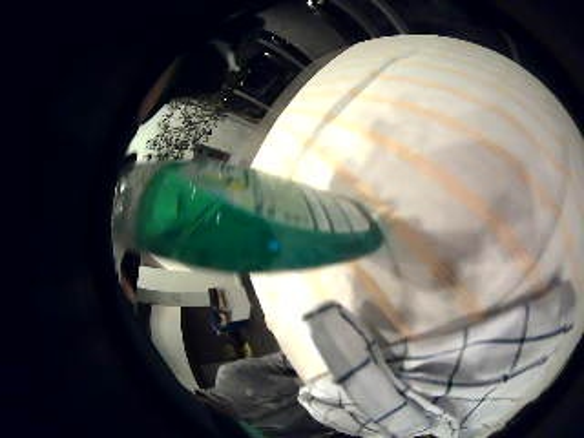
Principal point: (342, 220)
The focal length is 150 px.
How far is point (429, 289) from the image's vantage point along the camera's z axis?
97 mm

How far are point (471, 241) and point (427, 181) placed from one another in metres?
0.063

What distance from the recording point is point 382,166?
14.1 centimetres

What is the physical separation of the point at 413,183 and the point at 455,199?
0.131ft

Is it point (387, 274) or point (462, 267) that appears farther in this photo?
point (387, 274)

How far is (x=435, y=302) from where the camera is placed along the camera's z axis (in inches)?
3.62

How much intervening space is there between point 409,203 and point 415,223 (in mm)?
18

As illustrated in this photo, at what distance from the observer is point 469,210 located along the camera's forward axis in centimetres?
9.0

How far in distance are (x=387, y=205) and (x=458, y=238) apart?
2.70 inches

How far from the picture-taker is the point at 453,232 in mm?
96

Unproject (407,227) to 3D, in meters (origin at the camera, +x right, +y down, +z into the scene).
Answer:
(0.055, 0.005, 0.118)

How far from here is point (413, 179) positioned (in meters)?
0.122

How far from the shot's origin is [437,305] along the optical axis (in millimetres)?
90

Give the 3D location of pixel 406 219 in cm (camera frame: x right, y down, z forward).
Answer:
(5.4, -0.1, 12.0)

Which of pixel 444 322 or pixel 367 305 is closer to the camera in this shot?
pixel 444 322

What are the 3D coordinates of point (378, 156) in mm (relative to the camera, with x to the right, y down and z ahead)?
(38, -68, 145)

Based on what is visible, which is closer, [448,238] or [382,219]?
[448,238]

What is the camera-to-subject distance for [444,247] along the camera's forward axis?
9.8cm

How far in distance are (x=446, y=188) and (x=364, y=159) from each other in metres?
0.090

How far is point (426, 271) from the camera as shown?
102 millimetres

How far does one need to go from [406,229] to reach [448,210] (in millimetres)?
39
